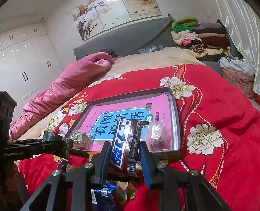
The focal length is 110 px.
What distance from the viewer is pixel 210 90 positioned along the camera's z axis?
0.903 ft

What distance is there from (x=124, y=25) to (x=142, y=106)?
2225mm

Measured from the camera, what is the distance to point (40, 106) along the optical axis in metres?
0.633

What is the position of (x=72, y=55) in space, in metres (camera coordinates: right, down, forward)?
(-1.416, -1.283, 2.306)

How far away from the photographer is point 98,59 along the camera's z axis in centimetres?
125.6

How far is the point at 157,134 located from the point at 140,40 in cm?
203.3

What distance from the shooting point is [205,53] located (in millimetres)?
1126

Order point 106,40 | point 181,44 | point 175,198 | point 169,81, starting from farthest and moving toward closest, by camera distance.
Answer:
point 106,40 → point 181,44 → point 169,81 → point 175,198

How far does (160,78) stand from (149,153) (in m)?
0.444

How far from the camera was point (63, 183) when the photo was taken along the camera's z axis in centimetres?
5.5

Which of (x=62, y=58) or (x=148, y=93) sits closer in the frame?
(x=148, y=93)

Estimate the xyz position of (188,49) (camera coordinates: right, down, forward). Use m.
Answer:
(0.815, -0.792, 1.241)

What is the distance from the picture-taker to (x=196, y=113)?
22.8cm

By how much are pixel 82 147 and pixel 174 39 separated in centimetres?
201.2

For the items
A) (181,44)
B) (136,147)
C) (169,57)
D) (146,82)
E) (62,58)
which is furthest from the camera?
(62,58)

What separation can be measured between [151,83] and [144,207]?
17.19 inches

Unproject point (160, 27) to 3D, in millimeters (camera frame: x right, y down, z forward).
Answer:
(560, -1429, 1579)

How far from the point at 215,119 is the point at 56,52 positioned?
339.5 cm

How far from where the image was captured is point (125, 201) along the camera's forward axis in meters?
0.128

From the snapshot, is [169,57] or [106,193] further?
[169,57]

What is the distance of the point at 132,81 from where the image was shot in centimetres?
55.0

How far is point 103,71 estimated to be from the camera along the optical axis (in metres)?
1.047

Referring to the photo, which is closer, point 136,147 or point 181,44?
point 136,147
